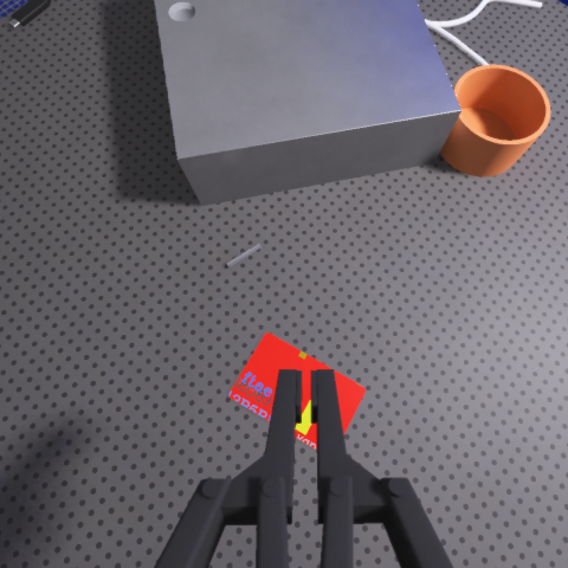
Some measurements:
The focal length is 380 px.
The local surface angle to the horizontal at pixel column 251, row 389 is 0 degrees.
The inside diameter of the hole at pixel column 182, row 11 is 2.0 cm.
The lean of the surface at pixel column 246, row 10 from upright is 90 degrees.
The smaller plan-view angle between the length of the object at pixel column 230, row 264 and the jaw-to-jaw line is 35 degrees.
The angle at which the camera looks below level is 73 degrees.
